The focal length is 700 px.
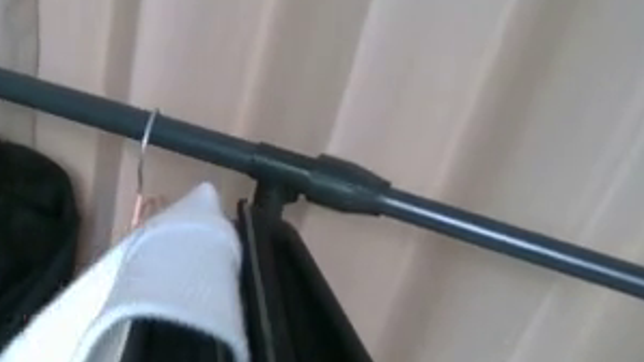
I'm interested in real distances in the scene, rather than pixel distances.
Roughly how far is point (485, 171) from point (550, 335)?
185 mm

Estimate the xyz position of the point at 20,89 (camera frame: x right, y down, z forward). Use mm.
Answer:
(-222, -70, 499)

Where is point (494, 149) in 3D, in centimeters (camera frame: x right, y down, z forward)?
(16.4, -2.8, 73.9)

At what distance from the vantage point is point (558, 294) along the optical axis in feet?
2.44

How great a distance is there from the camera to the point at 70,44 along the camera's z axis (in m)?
0.78

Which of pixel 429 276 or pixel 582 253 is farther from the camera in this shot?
pixel 429 276

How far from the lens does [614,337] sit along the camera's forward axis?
77.3cm

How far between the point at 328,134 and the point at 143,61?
0.659 feet

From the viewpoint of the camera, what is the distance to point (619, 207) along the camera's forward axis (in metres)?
0.69

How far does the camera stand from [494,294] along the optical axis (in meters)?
0.76

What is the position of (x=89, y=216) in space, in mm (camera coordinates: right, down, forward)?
(-268, 39, 788)

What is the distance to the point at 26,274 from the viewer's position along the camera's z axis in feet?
2.38

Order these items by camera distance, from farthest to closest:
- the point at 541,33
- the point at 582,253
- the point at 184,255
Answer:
1. the point at 541,33
2. the point at 582,253
3. the point at 184,255

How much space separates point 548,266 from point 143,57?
437mm

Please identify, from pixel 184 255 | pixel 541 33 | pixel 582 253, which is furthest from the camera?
pixel 541 33

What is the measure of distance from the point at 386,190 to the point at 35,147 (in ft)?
1.49

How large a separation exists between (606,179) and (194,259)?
626mm

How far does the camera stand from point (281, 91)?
75.8 cm

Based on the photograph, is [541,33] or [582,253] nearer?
[582,253]

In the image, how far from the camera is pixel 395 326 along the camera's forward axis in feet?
2.79

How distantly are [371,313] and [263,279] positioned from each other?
29.77 inches

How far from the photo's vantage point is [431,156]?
2.494ft
